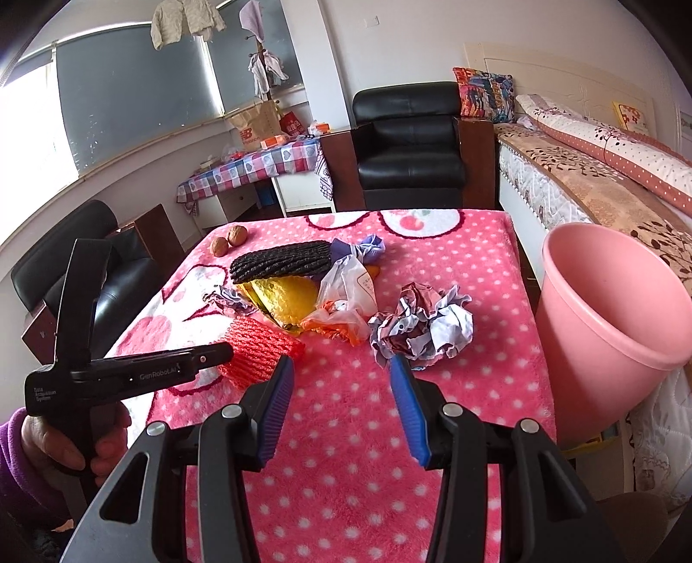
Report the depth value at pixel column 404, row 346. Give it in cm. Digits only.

18

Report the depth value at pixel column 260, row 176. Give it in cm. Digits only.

152

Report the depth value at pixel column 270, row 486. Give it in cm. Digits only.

13

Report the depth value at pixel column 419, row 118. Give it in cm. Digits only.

138

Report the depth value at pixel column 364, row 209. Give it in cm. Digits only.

145

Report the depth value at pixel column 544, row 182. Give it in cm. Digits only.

57

